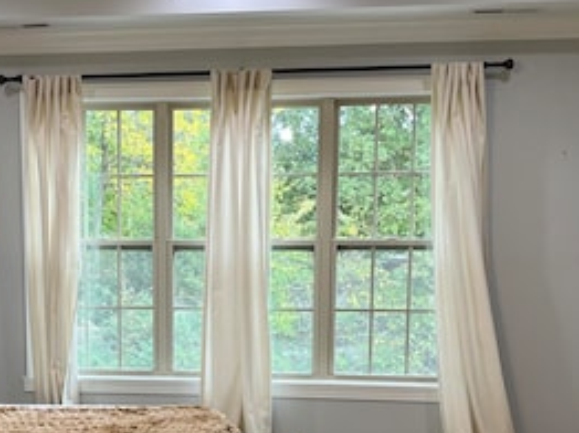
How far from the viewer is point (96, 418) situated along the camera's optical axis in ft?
11.5

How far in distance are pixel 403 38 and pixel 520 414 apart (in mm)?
1953

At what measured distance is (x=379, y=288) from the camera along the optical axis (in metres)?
5.14

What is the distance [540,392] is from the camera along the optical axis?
5.04 metres

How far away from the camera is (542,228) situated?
5.04 metres

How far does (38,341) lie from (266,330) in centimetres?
119

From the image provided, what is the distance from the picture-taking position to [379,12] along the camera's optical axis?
467 centimetres

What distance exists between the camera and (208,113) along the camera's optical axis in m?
5.08

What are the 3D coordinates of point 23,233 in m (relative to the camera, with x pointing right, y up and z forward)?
(-1.40, -0.08, 5.03)

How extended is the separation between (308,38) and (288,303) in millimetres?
1332

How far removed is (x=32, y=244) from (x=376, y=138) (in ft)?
6.05

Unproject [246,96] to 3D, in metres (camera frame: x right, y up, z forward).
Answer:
(-0.22, 0.59, 4.95)

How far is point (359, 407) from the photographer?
5079 millimetres

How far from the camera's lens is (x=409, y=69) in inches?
196

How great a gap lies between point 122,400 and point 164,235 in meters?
0.92

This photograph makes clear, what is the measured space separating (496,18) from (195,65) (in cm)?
144

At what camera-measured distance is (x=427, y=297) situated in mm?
5143

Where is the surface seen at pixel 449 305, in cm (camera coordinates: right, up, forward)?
(78, -45, 495)
